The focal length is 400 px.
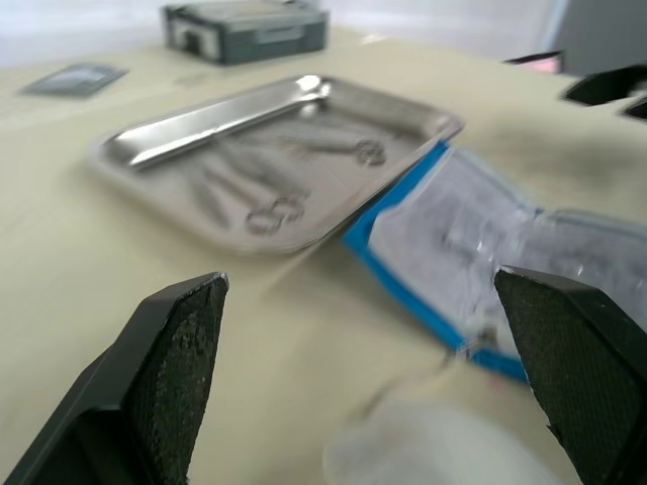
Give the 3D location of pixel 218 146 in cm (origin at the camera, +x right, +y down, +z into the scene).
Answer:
(-9.3, -8.4, 35.0)

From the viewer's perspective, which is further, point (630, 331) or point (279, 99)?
point (279, 99)

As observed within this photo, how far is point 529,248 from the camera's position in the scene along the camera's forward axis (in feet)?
0.809

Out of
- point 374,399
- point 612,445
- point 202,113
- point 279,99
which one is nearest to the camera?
point 612,445

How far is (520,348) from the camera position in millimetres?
90

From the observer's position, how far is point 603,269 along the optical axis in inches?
9.41

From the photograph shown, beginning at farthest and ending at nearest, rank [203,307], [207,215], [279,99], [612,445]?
[279,99]
[207,215]
[203,307]
[612,445]

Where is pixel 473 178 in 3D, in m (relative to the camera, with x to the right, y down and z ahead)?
(0.106, -0.045, 0.285)

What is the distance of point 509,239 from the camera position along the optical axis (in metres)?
0.247

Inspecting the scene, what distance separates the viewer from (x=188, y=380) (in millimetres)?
73

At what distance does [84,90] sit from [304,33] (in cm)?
34.0

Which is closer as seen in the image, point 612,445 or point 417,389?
point 612,445

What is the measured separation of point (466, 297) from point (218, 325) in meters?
0.146

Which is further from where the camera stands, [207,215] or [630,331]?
[207,215]

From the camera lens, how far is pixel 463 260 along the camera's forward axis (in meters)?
0.222

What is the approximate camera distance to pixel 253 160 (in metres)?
0.332

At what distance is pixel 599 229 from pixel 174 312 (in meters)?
0.294

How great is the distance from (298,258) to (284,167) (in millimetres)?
118

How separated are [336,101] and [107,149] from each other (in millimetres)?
255

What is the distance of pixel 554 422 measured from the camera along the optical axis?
2.99 inches

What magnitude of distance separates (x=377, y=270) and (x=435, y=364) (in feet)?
0.164

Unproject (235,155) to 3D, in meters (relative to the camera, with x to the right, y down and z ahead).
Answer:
(-0.076, -0.073, 0.337)

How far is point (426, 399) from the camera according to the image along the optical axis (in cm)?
16.6
